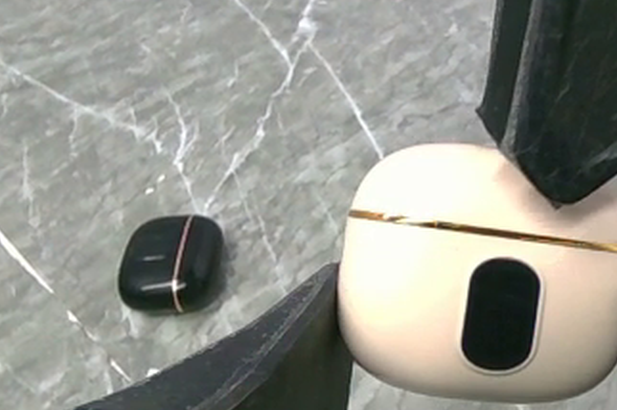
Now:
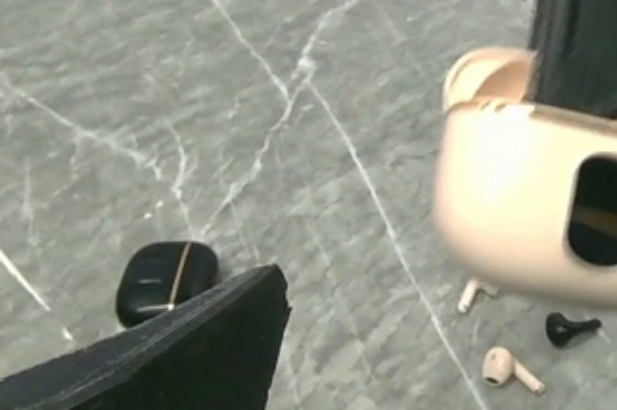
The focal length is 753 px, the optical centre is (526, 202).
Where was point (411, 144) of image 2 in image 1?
[418, 103]
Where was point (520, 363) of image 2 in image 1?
hidden
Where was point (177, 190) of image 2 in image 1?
[178, 163]
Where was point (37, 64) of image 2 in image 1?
[31, 40]
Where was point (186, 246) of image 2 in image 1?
[188, 220]
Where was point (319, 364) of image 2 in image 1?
hidden
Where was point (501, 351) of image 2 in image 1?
hidden
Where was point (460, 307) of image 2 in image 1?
hidden
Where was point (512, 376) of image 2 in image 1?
hidden
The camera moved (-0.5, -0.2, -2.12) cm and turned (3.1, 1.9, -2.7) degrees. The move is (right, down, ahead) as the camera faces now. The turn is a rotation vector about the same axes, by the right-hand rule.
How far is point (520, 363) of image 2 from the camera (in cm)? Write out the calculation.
Same point in image 1: hidden, so can't triangulate
Estimated depth ≈ 37.7 cm
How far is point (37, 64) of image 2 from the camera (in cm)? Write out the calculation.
Same point in image 1: (31, 40)
Lens distortion: too large to triangulate
Estimated depth ≈ 51.7 cm
